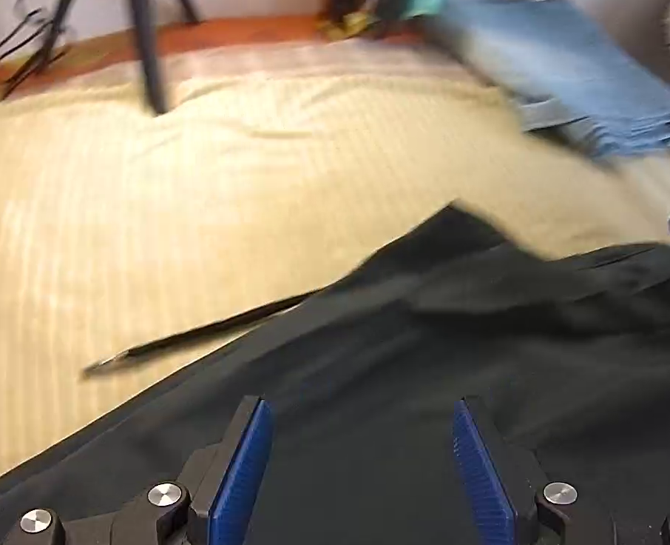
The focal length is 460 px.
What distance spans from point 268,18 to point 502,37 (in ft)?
0.814

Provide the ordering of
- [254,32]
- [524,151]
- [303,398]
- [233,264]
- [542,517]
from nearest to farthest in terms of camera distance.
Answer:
[542,517] < [303,398] < [233,264] < [524,151] < [254,32]

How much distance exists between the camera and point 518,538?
6.2 cm

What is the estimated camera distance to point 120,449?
144 millimetres

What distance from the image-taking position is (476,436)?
3.55 inches

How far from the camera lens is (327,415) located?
16.6 cm

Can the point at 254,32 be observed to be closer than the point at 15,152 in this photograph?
No

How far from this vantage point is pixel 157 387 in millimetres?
164

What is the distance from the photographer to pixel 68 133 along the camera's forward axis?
0.858 feet

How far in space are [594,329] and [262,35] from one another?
0.375 metres

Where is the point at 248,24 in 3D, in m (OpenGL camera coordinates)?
(-0.091, 0.251, -0.406)

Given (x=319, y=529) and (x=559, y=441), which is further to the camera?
(x=559, y=441)

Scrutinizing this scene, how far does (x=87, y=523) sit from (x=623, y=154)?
469mm

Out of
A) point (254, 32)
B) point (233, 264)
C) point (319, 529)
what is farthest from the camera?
point (254, 32)

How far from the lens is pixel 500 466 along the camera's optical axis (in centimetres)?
7.9

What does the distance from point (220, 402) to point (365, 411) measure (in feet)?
0.183

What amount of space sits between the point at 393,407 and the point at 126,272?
139 millimetres

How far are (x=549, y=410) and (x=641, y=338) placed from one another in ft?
0.264

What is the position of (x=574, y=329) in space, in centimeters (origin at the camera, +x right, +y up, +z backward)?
(11.8, -2.8, -20.1)

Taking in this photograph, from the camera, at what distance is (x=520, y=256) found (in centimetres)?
21.0

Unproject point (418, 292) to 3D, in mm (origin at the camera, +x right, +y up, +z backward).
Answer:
(35, -8, -187)

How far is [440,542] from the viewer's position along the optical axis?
5.52 inches
